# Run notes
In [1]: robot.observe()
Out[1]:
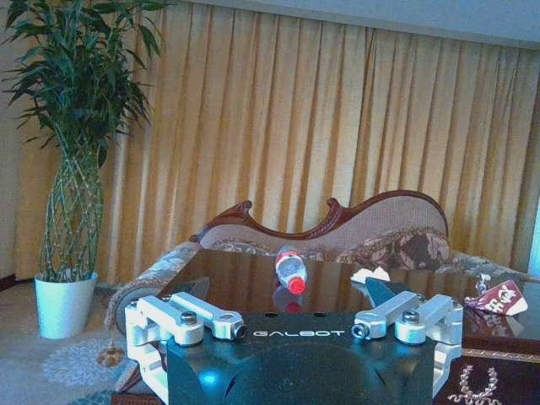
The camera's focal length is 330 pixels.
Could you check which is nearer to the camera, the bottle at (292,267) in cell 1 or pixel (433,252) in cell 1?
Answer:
The bottle at (292,267) in cell 1.
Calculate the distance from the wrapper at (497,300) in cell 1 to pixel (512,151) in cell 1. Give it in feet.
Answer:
8.9 feet.
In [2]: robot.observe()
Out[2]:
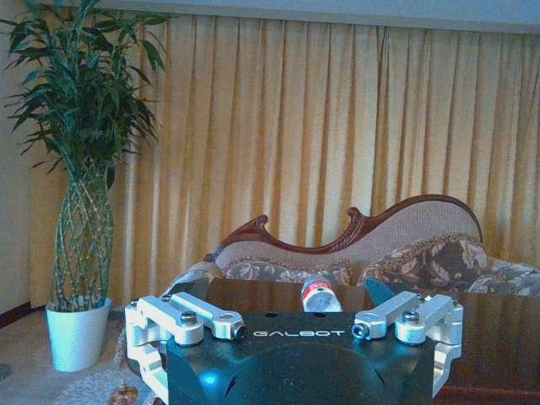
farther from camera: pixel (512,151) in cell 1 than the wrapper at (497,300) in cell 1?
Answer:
Yep.
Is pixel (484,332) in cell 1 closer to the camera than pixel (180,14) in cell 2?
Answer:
Yep.
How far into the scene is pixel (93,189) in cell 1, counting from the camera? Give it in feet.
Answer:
6.7 feet.
